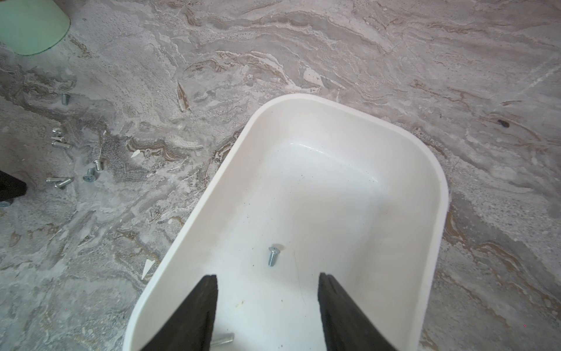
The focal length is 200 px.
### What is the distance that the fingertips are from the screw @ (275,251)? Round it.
approx. 11cm

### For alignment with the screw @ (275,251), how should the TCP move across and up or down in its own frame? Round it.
right: 1cm, down: 7cm

